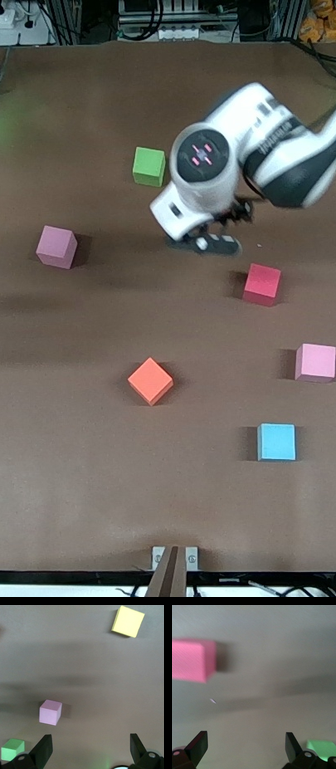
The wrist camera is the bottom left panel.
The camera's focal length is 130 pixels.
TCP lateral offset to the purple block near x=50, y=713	16 cm left
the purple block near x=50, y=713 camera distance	44 cm
